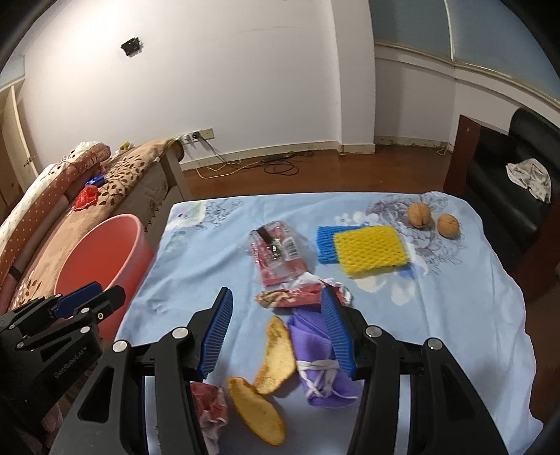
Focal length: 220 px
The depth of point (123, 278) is 8.8 inches.
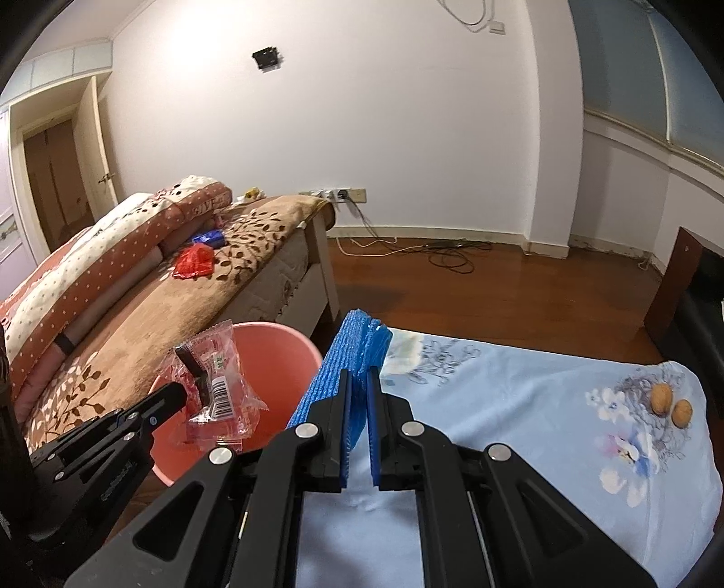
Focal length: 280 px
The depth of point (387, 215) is 64.9 inches.
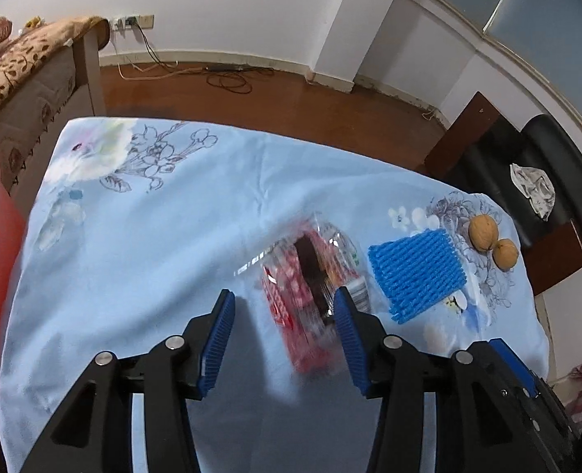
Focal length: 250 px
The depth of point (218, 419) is 3.8 inches.
